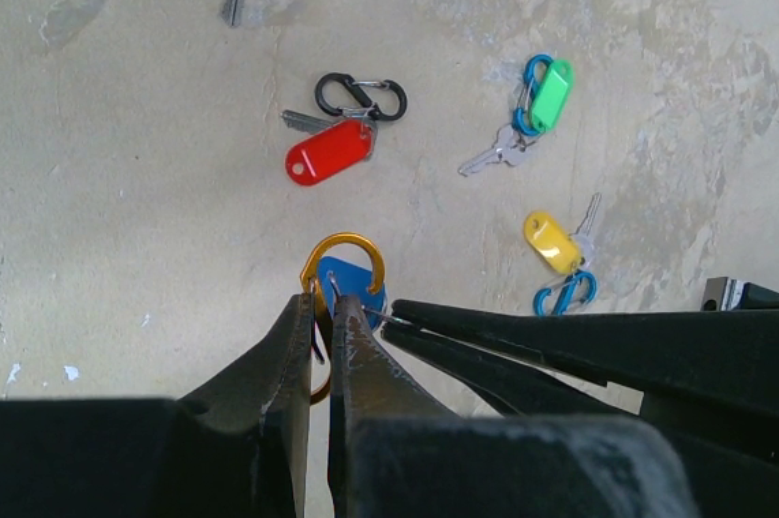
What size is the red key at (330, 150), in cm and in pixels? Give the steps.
Physical span ≈ 4.9 cm
Endpoints: (288, 172), (371, 131)
Span in pixels = √((371 - 288)² + (172 - 131)²) = 93 px
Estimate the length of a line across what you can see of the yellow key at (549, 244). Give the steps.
Physical span ≈ 2.3 cm
Endpoints: (539, 254), (565, 231)
Span in pixels = √((565 - 539)² + (254 - 231)²) = 35 px
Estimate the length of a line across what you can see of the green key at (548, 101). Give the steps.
Physical span ≈ 4.8 cm
Endpoints: (537, 130), (565, 62)
Span in pixels = √((565 - 537)² + (130 - 62)²) = 74 px
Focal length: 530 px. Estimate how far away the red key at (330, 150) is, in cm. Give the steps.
Distance from the camera = focal length · physical span / span in pixels = 530 · 4.9 / 93 = 27.9 cm
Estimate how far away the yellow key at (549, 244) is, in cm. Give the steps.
Distance from the camera = focal length · physical span / span in pixels = 530 · 2.3 / 35 = 34.8 cm
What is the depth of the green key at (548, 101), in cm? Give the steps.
Distance from the camera = focal length · physical span / span in pixels = 530 · 4.8 / 74 = 34.4 cm
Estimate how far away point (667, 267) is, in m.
0.39
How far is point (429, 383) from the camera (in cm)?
31.1
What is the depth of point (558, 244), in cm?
33.9
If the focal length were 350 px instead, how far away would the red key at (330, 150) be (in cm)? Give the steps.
Distance from the camera = focal length · physical span / span in pixels = 350 · 4.9 / 93 = 18.4 cm
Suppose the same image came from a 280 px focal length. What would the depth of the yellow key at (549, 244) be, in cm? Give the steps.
Distance from the camera = focal length · physical span / span in pixels = 280 · 2.3 / 35 = 18.4 cm
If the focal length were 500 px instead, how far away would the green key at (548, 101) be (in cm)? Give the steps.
Distance from the camera = focal length · physical span / span in pixels = 500 · 4.8 / 74 = 32.4 cm
